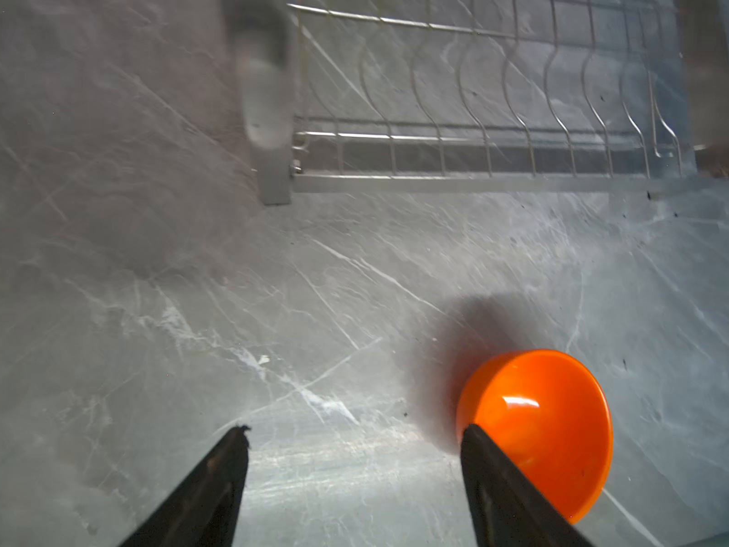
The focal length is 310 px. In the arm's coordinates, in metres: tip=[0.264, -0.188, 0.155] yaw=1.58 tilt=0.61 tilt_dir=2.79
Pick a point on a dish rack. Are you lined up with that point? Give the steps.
Dish rack: at (413, 95)
Going straight down, the gripper lands at: (313, 358)
Gap right in the image: about 0.085 m
Gap up in the image: about 0.207 m
Image right, in the arm's axes = (cos(yaw), sin(yaw)) = (cos(1.58), sin(1.58)) = (-0.009, 1.000)
Image up, in the arm's axes = (-sin(yaw), cos(yaw)) = (-1.000, -0.009)
Move = gap right * image right + gap up * image up = 0.085 * (-0.009, 1.000) + 0.207 * (-1.000, -0.009) = (-0.208, 0.083) m
Goal = tip + move = (0.264, -0.188) + (-0.208, 0.083) = (0.056, -0.105) m
Length of the move = sqrt((-0.208)^2 + 0.083^2) = 0.224 m
Lined up (within 0.02 m)? 0.224 >= 0.02, so no
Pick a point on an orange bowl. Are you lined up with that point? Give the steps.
Orange bowl: at (531, 397)
Going straight down, the gripper lands at: (313, 358)
Gap right in the image: about 0.178 m
Gap up in the image: about -0.035 m
Image right, in the arm's axes = (cos(yaw), sin(yaw)) = (cos(1.58), sin(1.58)) = (-0.009, 1.000)
Image up, in the arm's axes = (-sin(yaw), cos(yaw)) = (-1.000, -0.009)
Move = gap right * image right + gap up * image up = 0.178 * (-0.009, 1.000) + (-0.035) * (-1.000, -0.009) = (0.033, 0.178) m
Goal = tip + move = (0.264, -0.188) + (0.033, 0.178) = (0.297, -0.010) m
Length of the move = sqrt(0.033^2 + 0.178^2) = 0.181 m
Lined up (within 0.02 m)? 0.181 >= 0.02, so no
